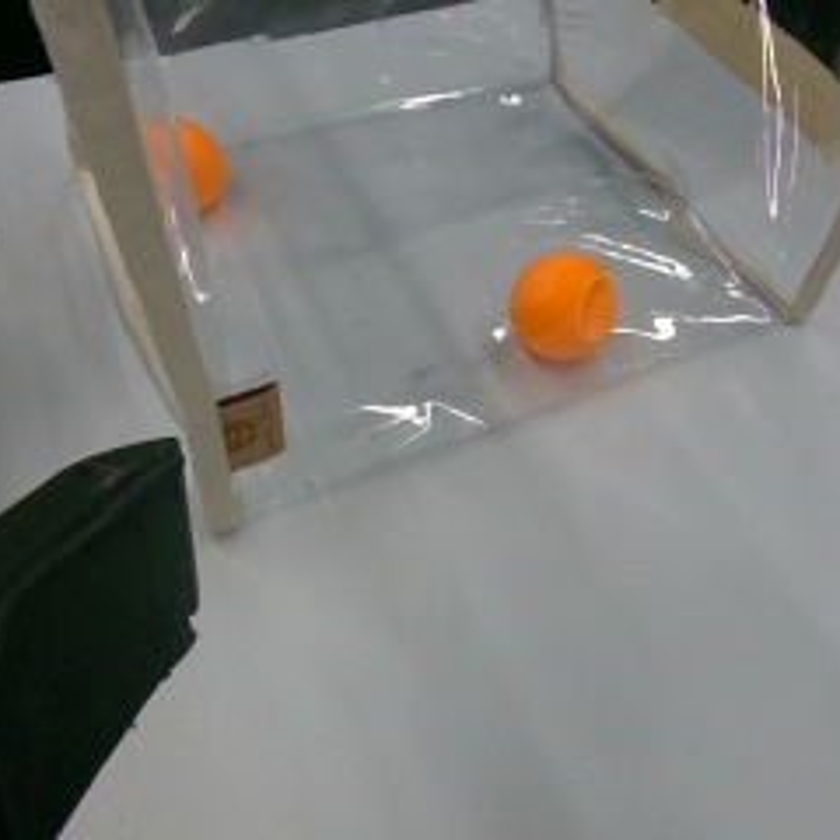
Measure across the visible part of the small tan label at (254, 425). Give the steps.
True size ~ 1.5 cm
Edges: (226, 433), (281, 419)
Size in pixels = sqrt((281 - 226)**2 + (433 - 419)**2) = 57 px
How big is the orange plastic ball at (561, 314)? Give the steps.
True size ~ 3.8 cm
Edges: (561, 253), (561, 358)
Size in pixels = 358 - 253 = 105 px
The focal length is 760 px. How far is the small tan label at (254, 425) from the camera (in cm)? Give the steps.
Distance from the camera = focal length * true size / size in pixels = 760 * 1.5 / 57 = 20.0 cm
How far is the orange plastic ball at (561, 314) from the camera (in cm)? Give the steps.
Distance from the camera = focal length * true size / size in pixels = 760 * 3.8 / 105 = 27.5 cm
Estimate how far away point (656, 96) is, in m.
0.405
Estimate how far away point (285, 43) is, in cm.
40.8
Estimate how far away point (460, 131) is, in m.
0.378
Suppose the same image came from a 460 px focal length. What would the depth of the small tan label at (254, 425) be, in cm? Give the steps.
Distance from the camera = focal length * true size / size in pixels = 460 * 1.5 / 57 = 12.1 cm
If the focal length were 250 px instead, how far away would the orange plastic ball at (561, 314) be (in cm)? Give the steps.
Distance from the camera = focal length * true size / size in pixels = 250 * 3.8 / 105 = 9.0 cm
